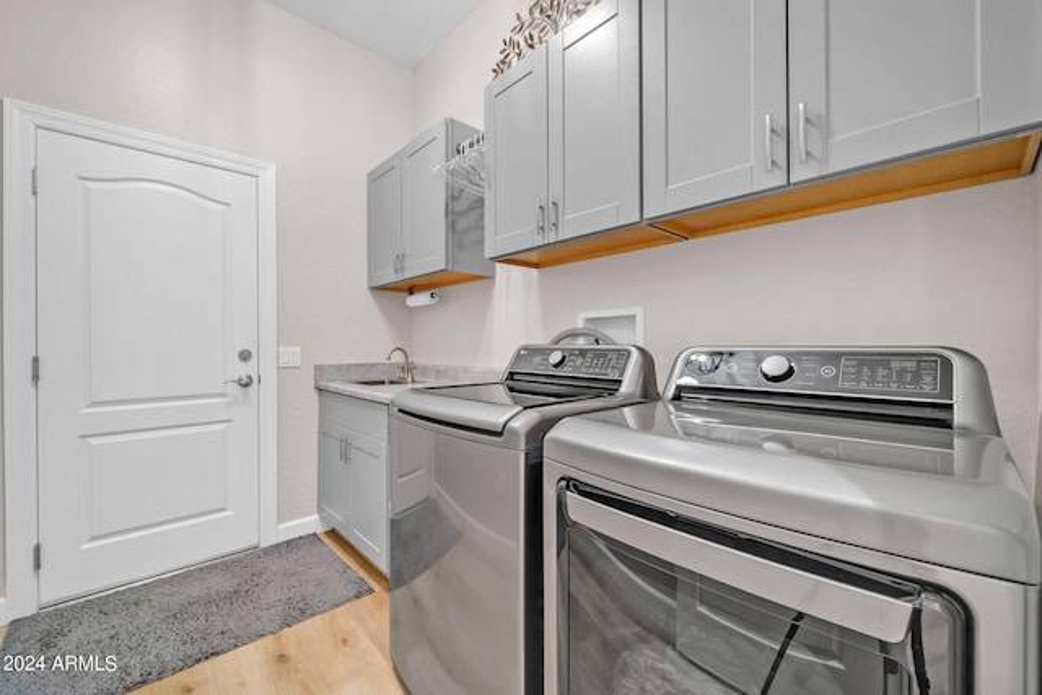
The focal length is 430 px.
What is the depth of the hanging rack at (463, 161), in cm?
203.9
